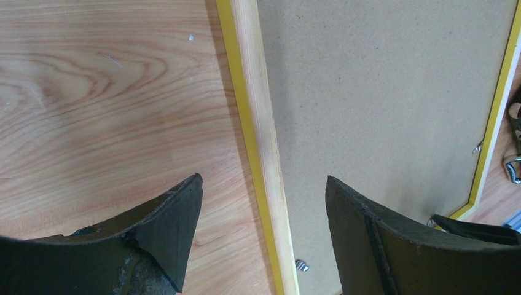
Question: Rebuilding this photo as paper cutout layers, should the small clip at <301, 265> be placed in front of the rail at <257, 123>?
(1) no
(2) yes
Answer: 1

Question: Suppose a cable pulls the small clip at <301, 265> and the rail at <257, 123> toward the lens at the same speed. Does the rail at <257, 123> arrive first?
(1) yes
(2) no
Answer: 1

